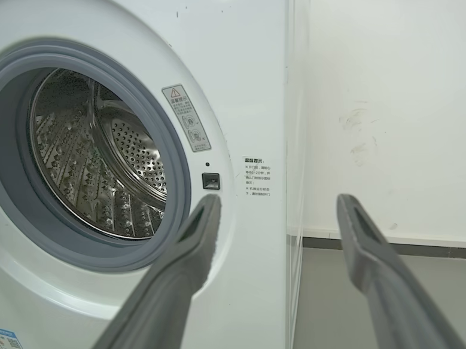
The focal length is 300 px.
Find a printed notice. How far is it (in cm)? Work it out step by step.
Position in the image: (176, 95)
Endpoints: (171, 87), (204, 150)
Size in the image = sqrt((204 - 171)^2 + (150 - 87)^2) = 71 px
Real size ≈ 8.2 cm
Distance from the camera = focal length * real size / size in the image = 300 * 8.2 / 71 = 34.6 cm
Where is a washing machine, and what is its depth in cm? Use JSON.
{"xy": [99, 97], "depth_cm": 74.9}
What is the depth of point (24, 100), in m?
0.45
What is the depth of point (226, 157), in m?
0.36
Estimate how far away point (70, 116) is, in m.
0.69
